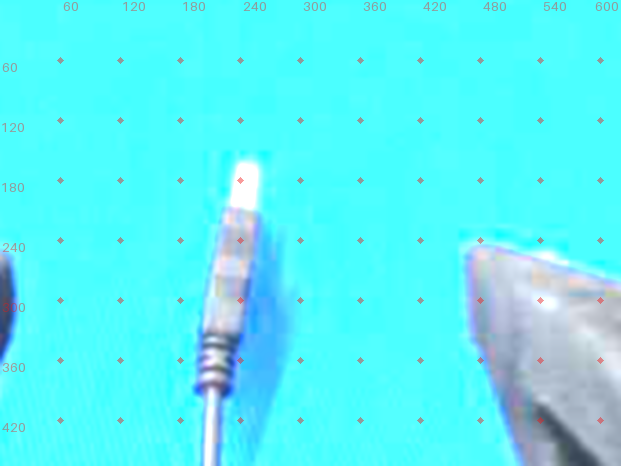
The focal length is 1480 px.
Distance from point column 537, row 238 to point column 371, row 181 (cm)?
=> Straight line: 3.4 centimetres.
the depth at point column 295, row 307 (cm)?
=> I'd say 27.1 centimetres.
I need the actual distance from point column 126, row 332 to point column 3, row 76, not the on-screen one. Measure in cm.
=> I'd say 6.4 centimetres.
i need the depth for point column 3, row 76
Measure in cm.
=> Looks like 29.3 centimetres.
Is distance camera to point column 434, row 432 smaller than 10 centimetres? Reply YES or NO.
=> NO.
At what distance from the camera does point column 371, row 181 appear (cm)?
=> Looks like 29.1 centimetres.
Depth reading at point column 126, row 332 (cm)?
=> 26.2 centimetres from the camera.
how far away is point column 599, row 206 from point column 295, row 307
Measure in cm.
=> Looks like 6.7 centimetres.
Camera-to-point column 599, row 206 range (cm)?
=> It's roughly 29.5 centimetres from the lens.
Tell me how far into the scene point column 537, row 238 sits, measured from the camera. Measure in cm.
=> Somewhere near 28.9 centimetres.
